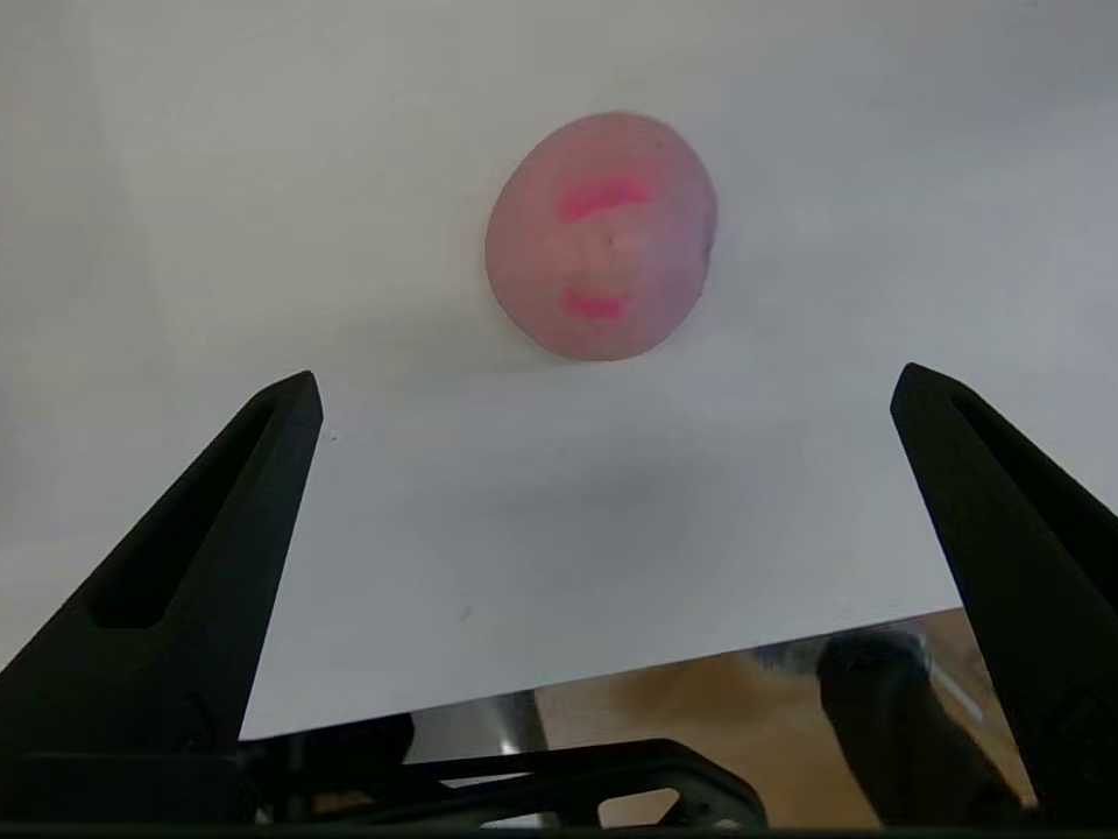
To grasp the peach at (601, 239), the gripper must open about 7 cm.
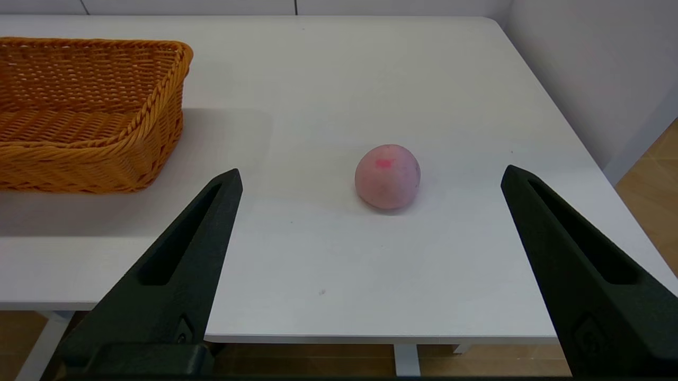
To grasp the small pale-pink rounded peach at (387, 177), the gripper must open about 6 cm.
